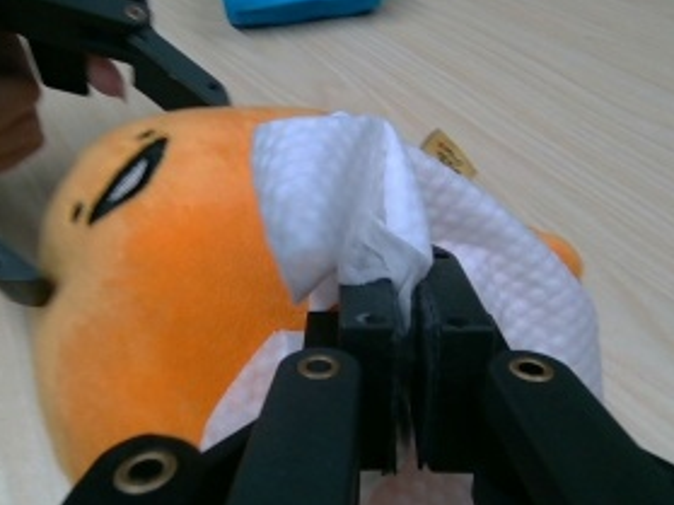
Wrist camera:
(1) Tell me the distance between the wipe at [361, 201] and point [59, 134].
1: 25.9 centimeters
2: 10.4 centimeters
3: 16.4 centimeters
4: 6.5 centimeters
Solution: 1
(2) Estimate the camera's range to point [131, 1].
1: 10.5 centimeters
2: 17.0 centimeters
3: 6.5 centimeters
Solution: 2
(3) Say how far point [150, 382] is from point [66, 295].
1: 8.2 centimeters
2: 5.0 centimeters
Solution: 2
